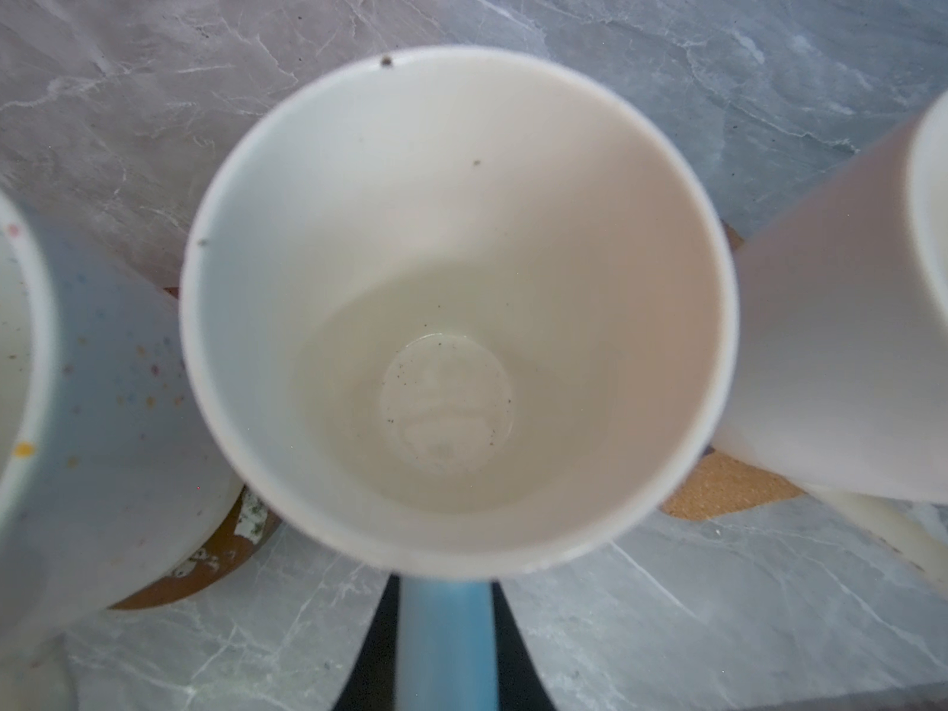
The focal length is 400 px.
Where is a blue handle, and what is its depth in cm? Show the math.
Position in the image: (447, 630)
Endpoints: (396, 644), (495, 644)
Apparent size = 495 − 396 = 99 px
True size ≈ 1.6 cm
Depth = focal length × true size / apparent size = 400 × 1.6 / 99 = 6.5 cm
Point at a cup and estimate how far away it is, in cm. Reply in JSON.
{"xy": [877, 401], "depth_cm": 7.8}
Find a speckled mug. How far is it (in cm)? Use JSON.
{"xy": [63, 480], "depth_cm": 6.2}
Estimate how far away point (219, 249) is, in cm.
6.3
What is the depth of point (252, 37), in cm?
21.2
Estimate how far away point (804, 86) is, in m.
0.22
